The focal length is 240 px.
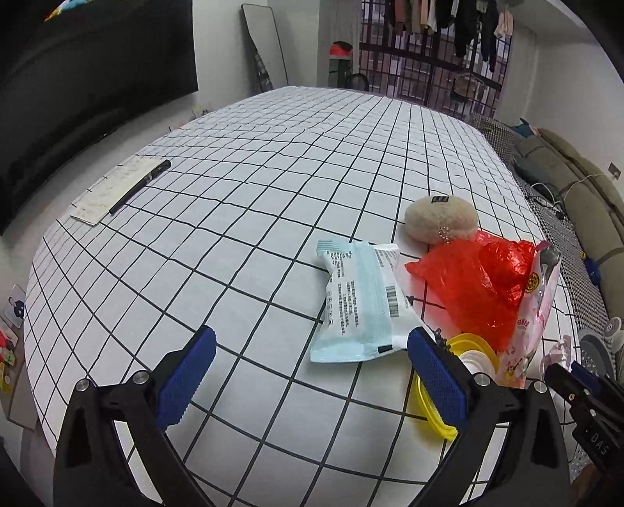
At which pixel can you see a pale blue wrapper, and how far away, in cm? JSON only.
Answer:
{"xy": [363, 304], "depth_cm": 13.9}

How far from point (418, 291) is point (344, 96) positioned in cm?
81.1

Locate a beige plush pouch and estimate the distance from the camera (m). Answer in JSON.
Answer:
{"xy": [441, 218], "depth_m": 0.188}

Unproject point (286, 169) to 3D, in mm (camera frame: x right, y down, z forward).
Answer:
(-35, -127, 314)

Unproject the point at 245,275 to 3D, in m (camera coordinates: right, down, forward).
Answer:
(-0.056, 0.012, 0.196)

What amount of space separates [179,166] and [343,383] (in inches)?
15.37

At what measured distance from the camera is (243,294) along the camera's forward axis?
18.4cm

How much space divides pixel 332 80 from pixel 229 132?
2692 mm

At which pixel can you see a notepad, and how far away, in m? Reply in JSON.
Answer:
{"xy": [125, 191], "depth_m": 0.274}

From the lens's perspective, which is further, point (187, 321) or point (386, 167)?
point (386, 167)

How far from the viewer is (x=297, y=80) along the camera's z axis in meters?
1.836

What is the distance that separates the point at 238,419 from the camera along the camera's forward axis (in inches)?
4.82

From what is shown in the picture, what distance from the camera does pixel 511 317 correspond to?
0.126 metres

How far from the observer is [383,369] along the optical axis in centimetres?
14.8

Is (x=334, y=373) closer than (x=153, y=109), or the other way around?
(x=334, y=373)

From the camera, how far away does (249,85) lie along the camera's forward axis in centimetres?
168.7

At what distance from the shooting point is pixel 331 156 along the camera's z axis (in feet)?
1.139

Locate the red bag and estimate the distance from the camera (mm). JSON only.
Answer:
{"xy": [476, 289], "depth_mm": 137}

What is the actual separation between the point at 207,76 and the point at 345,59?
2157mm

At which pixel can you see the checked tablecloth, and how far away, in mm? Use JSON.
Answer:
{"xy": [234, 195], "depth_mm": 271}

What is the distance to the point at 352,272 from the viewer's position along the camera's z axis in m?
0.158

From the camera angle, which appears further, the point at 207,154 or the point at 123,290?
the point at 207,154
